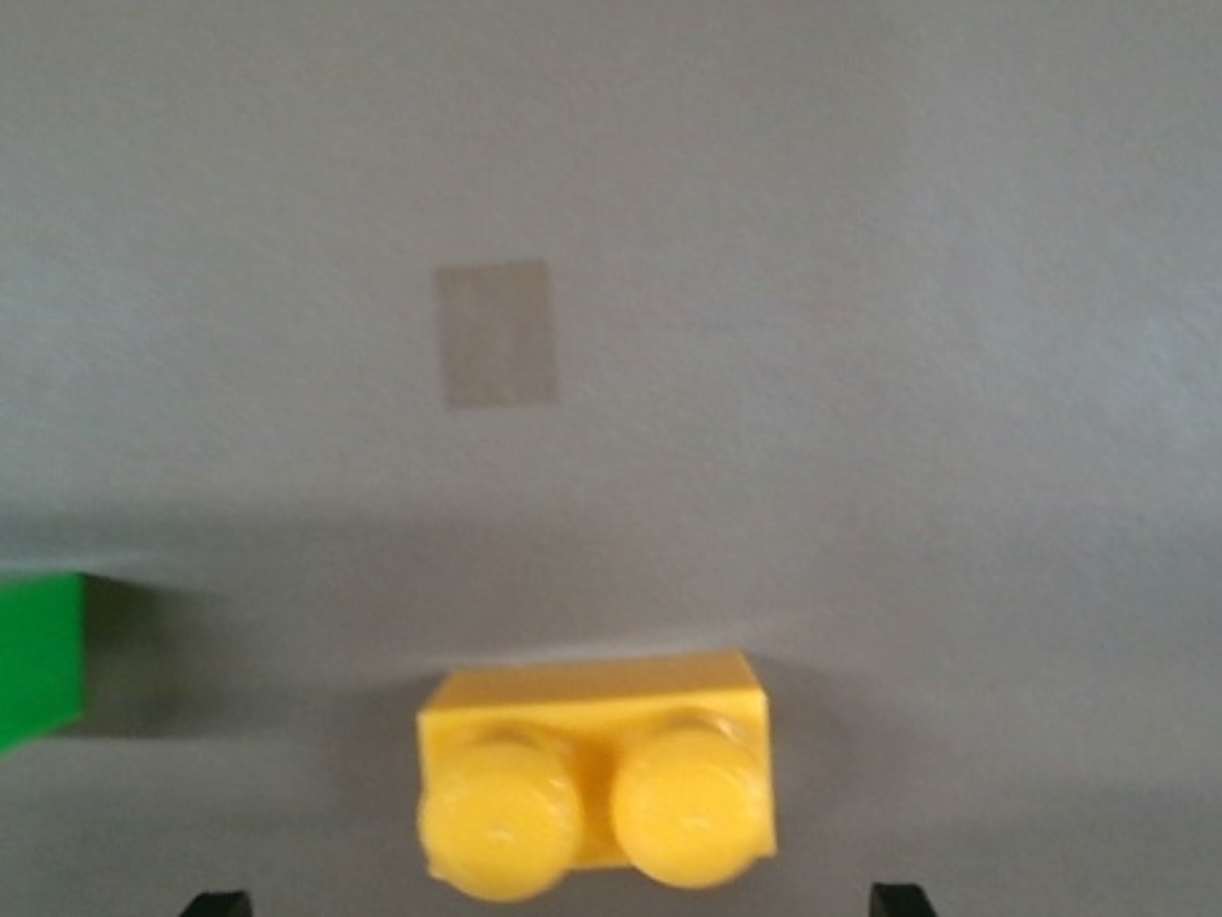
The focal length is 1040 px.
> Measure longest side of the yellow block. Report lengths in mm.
58 millimetres
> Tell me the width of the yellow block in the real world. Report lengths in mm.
40 millimetres
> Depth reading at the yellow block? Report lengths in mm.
183 millimetres
